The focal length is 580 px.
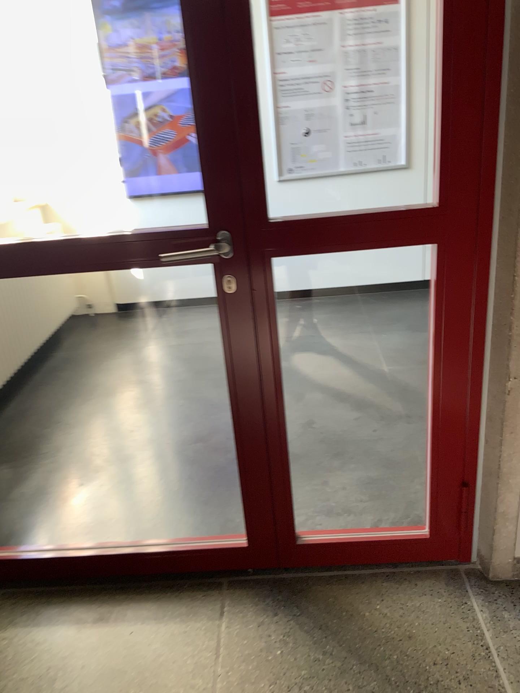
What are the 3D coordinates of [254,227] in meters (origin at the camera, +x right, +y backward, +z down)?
(-0.02, -1.41, -0.28)

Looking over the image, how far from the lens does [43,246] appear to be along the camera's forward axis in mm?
1463

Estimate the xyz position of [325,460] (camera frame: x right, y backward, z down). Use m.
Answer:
(0.26, -2.37, 0.47)

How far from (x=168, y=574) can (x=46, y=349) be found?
2208 millimetres

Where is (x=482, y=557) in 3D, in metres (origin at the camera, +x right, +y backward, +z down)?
(0.66, -1.73, 0.64)

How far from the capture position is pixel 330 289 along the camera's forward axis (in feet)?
14.1

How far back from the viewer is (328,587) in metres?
1.75

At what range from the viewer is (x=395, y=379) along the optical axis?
298cm

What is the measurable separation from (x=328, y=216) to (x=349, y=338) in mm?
2121

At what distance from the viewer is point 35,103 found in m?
3.81

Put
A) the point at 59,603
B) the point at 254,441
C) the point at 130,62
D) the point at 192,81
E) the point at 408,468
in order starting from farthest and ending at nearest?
the point at 130,62, the point at 408,468, the point at 59,603, the point at 254,441, the point at 192,81

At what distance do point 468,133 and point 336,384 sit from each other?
179cm

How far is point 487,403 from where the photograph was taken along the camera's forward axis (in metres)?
1.54

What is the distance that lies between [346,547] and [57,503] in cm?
115

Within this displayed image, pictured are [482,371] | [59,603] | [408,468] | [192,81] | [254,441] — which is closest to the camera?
[192,81]

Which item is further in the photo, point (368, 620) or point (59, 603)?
point (59, 603)

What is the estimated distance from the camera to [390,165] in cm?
390

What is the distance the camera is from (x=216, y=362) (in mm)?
3400

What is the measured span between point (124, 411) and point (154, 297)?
158 cm

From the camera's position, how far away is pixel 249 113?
1319 mm

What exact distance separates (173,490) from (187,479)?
8cm

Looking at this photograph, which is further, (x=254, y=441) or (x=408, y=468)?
(x=408, y=468)

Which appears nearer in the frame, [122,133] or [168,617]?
[168,617]
